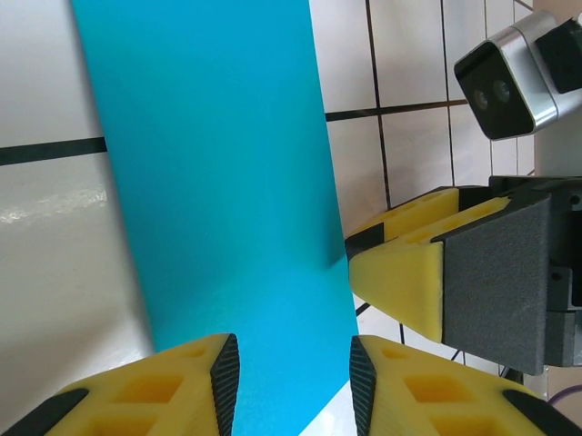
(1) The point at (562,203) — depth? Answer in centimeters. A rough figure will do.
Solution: Approximately 12 cm.
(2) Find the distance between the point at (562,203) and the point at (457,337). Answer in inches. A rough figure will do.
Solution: Approximately 2 in.
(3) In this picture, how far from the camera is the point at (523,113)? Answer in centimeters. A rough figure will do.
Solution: Approximately 14 cm.
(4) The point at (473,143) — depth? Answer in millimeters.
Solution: Approximately 307 mm.
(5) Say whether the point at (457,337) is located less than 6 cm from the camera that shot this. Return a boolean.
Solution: False
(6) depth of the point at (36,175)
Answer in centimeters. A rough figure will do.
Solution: Approximately 9 cm.
